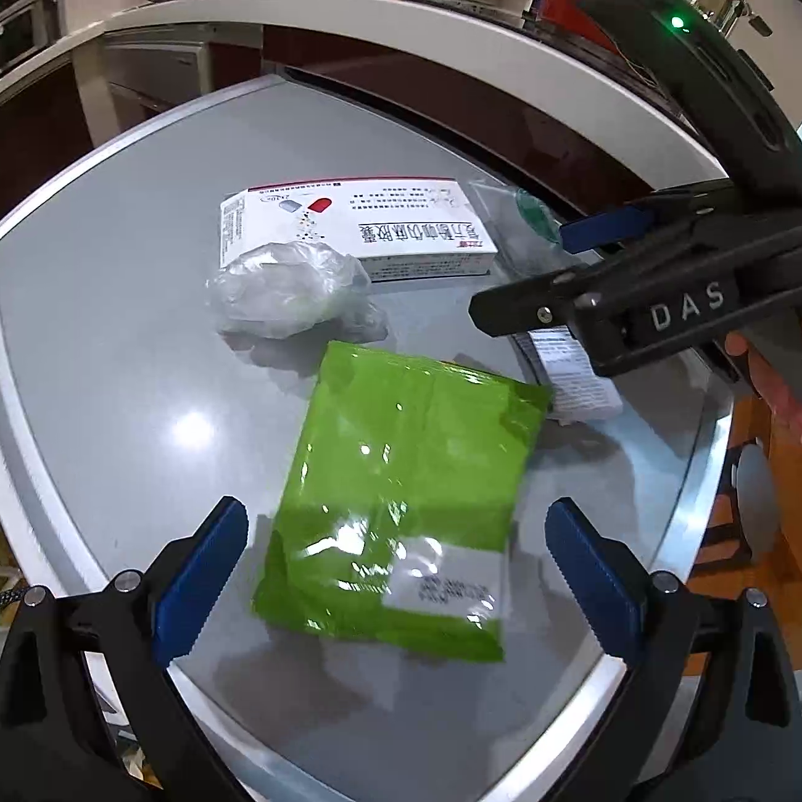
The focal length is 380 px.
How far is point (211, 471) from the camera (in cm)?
13.8
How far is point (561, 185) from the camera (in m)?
0.22
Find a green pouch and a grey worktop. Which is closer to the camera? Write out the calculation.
Green pouch: at (405, 494), depth: about 12.3 cm
Grey worktop: at (108, 371), depth: about 14.4 cm
Compare the depths: 12.3 < 14.4
Closer: green pouch
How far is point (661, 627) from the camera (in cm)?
4.9
